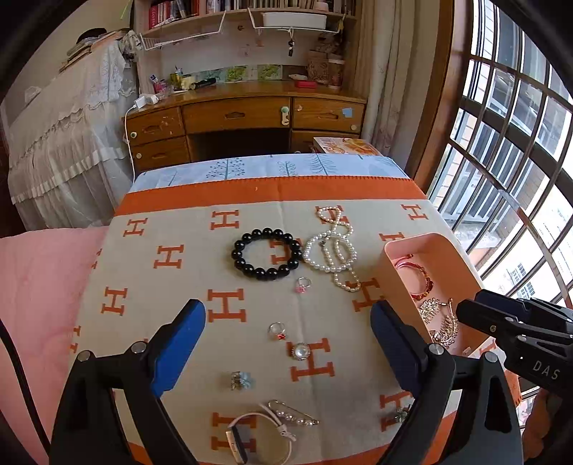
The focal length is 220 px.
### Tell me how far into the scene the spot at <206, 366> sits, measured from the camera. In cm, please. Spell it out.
Twenty centimetres

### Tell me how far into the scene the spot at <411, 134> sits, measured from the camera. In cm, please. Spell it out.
Seventy-four centimetres

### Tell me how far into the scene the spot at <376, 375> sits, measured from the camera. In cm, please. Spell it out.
Nineteen centimetres

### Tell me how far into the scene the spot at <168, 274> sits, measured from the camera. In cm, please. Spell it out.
Twenty-seven centimetres

